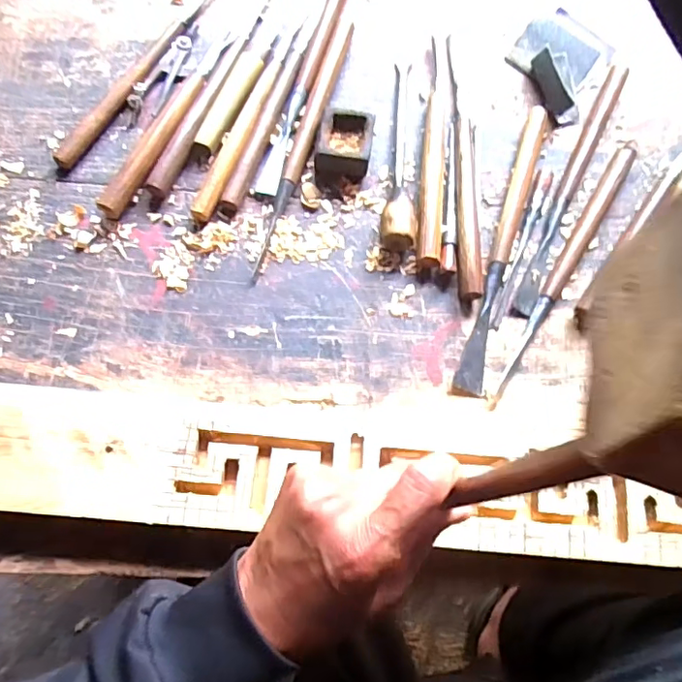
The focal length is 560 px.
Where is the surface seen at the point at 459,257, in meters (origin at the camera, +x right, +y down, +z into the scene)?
(0.095, -0.067, 0.447)

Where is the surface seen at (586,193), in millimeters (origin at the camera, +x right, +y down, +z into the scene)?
(215, -129, 486)

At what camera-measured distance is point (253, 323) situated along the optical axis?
0.434 m

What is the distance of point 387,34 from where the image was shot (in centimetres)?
51.5

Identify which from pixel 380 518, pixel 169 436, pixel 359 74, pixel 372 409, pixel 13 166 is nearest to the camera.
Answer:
pixel 380 518

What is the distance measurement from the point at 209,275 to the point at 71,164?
0.494ft

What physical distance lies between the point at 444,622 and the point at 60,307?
682 millimetres

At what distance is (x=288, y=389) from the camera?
1.377 ft

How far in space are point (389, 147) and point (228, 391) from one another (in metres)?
0.252

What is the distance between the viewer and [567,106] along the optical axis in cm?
48.4

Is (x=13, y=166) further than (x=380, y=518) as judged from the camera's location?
Yes

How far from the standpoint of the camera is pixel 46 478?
0.363m

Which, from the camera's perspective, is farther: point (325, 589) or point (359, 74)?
point (359, 74)

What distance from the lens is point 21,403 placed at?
14.98 inches

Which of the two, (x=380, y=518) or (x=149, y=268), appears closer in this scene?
(x=380, y=518)

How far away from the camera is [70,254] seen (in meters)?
0.443

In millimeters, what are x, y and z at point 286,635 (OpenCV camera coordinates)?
(-28, 149, 282)

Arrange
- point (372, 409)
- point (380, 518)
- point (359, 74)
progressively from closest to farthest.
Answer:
1. point (380, 518)
2. point (372, 409)
3. point (359, 74)

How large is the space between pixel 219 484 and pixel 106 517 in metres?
0.074

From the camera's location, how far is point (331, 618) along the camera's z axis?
27.3 cm

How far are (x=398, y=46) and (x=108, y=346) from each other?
36.9 cm

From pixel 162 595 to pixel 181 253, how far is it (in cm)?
25.1

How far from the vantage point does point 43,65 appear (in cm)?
48.7
